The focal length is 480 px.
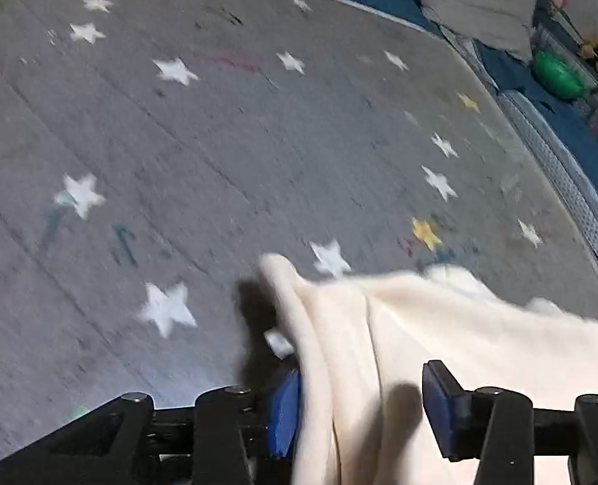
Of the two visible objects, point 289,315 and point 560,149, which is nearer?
point 289,315

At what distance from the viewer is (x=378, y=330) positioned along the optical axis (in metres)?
0.180

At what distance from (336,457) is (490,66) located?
5.834 feet

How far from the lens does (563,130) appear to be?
1457 mm

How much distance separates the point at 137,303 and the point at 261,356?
0.178 feet

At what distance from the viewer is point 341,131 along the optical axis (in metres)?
0.312

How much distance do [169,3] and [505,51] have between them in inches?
72.63

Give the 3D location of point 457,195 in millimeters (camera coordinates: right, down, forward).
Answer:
(112, -34, 324)

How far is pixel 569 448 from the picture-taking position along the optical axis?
0.084 metres

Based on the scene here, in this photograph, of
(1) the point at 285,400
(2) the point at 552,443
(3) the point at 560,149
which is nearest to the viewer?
(2) the point at 552,443

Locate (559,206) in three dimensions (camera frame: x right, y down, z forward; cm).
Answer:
(23.8, -3.5, 38.8)

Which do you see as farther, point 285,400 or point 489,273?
point 489,273

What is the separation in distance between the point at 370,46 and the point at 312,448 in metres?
0.388

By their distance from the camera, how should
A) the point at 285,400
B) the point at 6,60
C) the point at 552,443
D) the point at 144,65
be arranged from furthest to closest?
the point at 144,65 > the point at 6,60 > the point at 285,400 > the point at 552,443

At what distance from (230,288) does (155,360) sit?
0.159 feet

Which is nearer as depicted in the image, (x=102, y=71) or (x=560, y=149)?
(x=102, y=71)

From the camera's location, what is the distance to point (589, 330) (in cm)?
23.7

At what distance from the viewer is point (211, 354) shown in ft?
0.588

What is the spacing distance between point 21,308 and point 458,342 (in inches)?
7.23

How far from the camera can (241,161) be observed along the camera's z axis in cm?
25.4

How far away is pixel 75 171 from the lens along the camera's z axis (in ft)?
0.672

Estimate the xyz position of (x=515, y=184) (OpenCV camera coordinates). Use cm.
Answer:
(18.4, -5.1, 37.4)

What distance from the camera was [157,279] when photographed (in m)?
0.190
